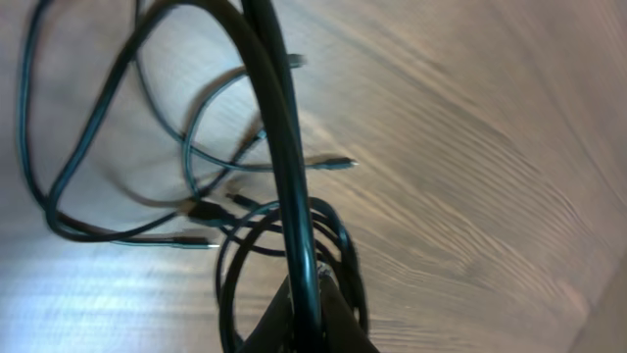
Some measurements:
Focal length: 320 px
Relative to the spot at (75, 250), the spot at (602, 115) is further back by 0.290 m.
The depth of the spot at (355, 194) minus the depth of the spot at (17, 265) comes out to 0.115 m.
The scene depth at the spot at (60, 40) is 0.194 m.
